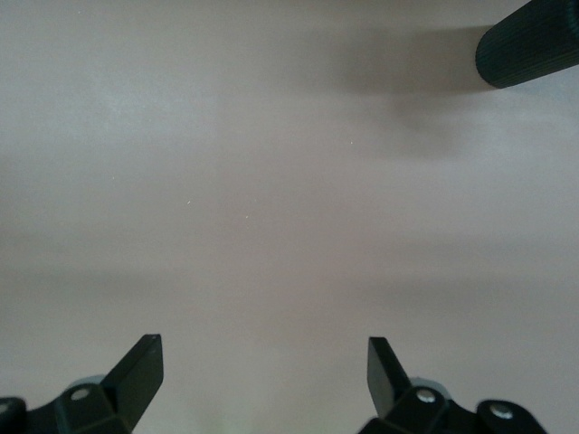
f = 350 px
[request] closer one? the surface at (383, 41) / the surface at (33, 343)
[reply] The surface at (383, 41) is nearer the lens.
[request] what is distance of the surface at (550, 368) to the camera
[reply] Close to 24.4 in.
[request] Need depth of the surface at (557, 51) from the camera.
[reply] Somewhere near 14.8 in.
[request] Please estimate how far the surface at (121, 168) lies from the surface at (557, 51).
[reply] I get 24.0 in.
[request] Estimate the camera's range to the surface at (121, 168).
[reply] Around 22.6 in.
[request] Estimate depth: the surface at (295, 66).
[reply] About 21.5 in.
